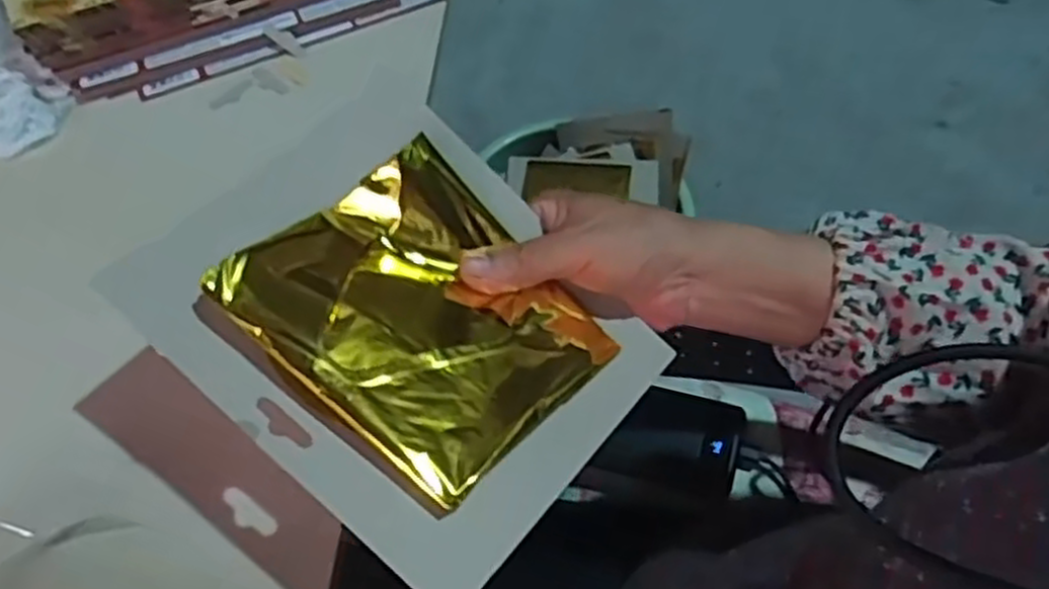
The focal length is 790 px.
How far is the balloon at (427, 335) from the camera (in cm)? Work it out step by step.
Edges: (228, 255), (459, 505)
Physical span ≈ 14.3 cm
Span in pixels = √((459 - 228)² + (505 - 255)²) = 340 px
Distance = focal length × physical span / span in pixels = 790 × 14.3 / 340 = 33.2 cm
